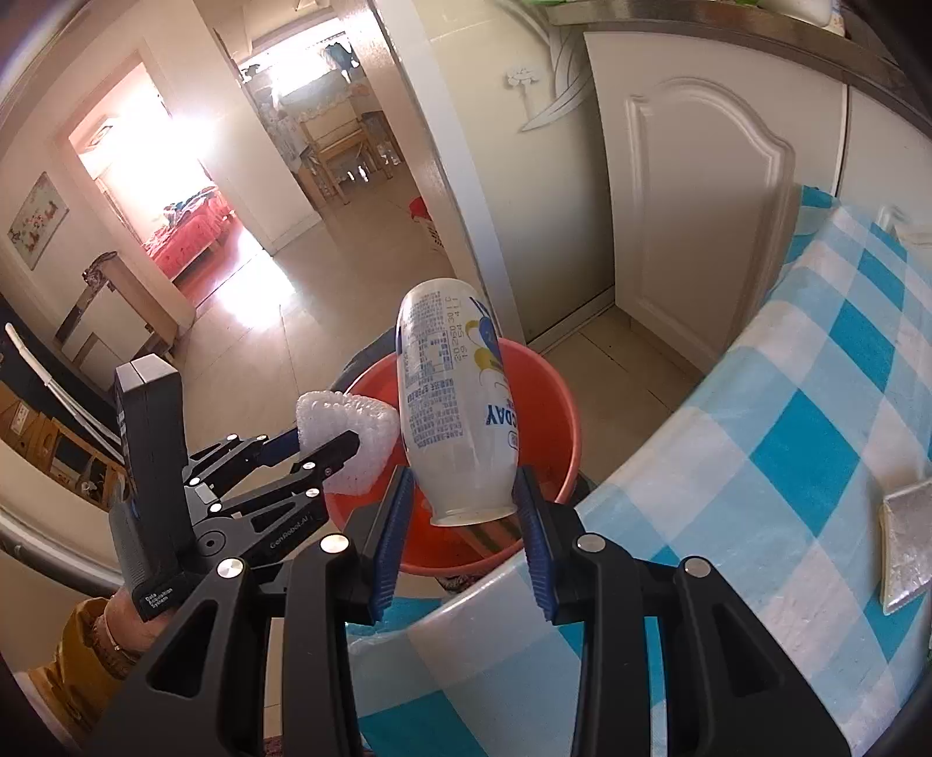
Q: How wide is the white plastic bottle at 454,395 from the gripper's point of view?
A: About 3.8 cm
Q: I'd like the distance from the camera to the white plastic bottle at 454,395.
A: About 11.6 cm
